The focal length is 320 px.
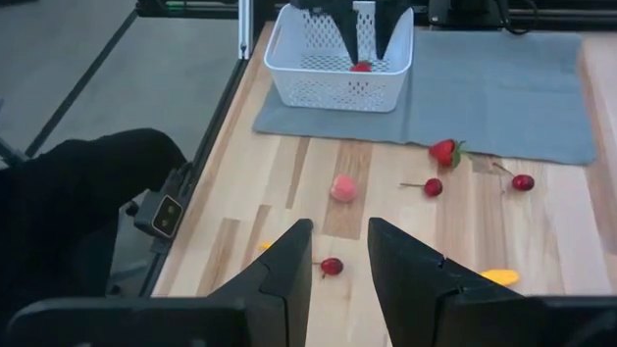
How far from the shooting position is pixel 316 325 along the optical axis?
13.31 inches

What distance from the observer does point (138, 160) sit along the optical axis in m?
0.819

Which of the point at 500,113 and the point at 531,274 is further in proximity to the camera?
the point at 500,113

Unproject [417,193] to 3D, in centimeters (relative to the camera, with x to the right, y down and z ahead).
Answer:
(13.8, 2.5, 39.9)

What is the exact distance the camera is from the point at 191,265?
386mm

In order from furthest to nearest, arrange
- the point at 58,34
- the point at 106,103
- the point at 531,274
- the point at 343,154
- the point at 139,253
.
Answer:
the point at 58,34 → the point at 106,103 → the point at 139,253 → the point at 343,154 → the point at 531,274

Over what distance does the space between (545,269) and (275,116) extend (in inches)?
15.38

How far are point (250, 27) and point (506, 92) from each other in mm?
422

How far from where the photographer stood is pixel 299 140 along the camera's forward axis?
0.460 meters

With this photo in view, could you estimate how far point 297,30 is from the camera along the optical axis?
1.669 feet

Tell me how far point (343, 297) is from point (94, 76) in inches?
80.87

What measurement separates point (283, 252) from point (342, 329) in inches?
11.74

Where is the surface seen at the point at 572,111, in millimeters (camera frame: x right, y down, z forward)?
(363, -86, 430)

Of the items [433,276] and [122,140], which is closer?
[433,276]

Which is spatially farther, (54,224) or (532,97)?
(54,224)

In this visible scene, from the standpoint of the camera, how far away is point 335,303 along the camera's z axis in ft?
1.138

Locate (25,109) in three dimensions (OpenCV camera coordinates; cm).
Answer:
(-155.9, -35.4, 173.9)

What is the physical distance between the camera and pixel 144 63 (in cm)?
182.4

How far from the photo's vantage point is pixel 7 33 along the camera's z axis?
2.113 m

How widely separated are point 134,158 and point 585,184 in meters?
0.898

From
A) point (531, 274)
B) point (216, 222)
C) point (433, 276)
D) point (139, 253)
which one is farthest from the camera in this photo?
point (139, 253)

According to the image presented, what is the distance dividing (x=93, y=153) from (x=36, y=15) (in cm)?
222.0

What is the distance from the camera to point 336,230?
387mm
